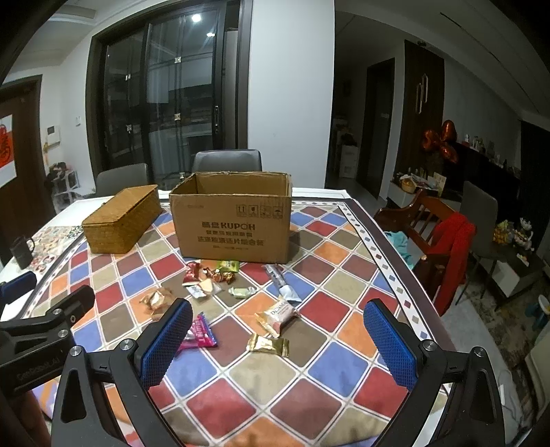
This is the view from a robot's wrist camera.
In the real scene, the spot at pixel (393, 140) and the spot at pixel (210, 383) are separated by 2.910 m, point to point.
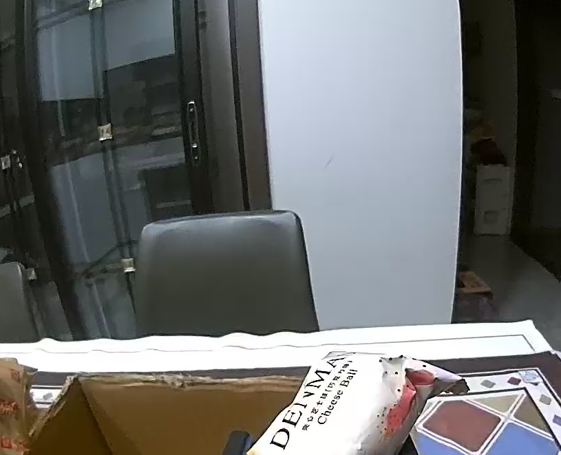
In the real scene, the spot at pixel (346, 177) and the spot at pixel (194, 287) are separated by 0.630 m, point to point.
